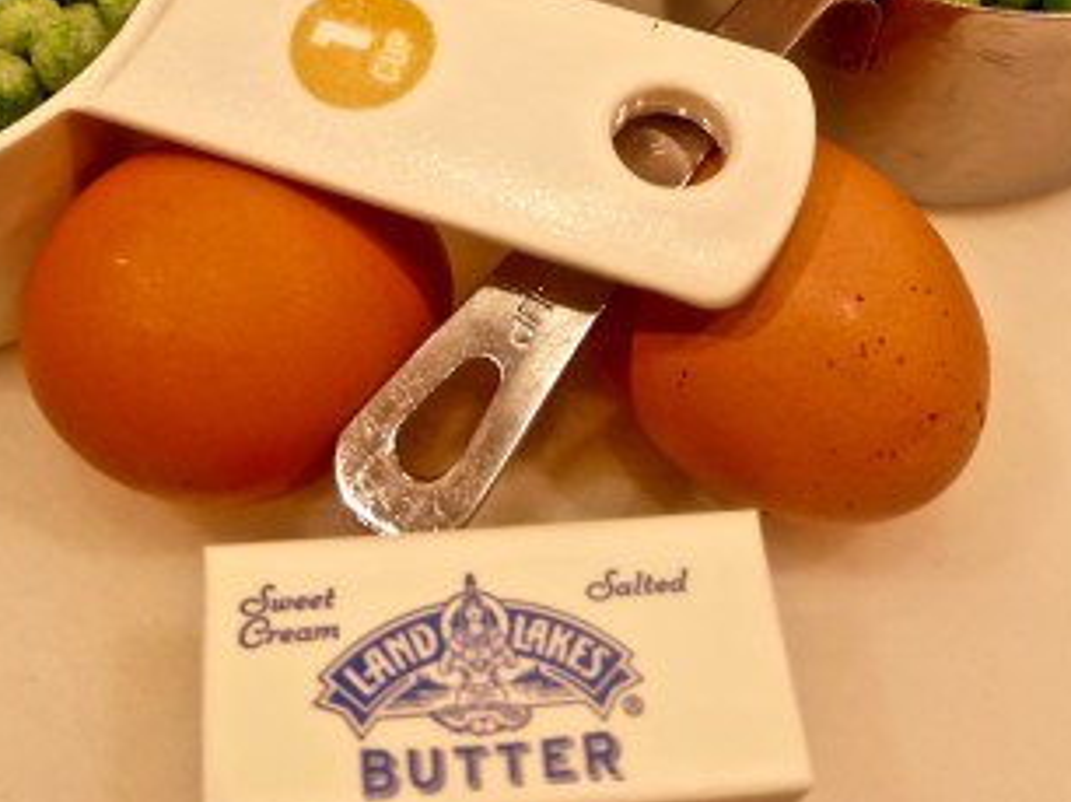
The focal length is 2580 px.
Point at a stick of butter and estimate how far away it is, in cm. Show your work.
Pixel: (491, 709)
Endpoints: (204, 730), (792, 688)
Apparent size = √((792 − 204)² + (730 − 688)²) = 589 px
Real size ≈ 6.2 cm
Depth = focal length × real size ÷ apparent size = 2580 × 6.2 ÷ 589 = 27.2 cm
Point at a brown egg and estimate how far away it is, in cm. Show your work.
Pixel: (820, 362)
Endpoints: (670, 457), (964, 278)
Apparent size = √((964 − 670)² + (457 − 278)²) = 344 px
Real size ≈ 3.9 cm
Depth = focal length × real size ÷ apparent size = 2580 × 3.9 ÷ 344 = 29.2 cm
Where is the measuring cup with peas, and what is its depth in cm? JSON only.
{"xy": [40, 29], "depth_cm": 30.3}
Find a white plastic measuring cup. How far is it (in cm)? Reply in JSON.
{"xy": [239, 92], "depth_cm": 30.0}
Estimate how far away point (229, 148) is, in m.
0.30
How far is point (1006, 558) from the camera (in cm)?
31.5
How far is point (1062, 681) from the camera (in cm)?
30.7
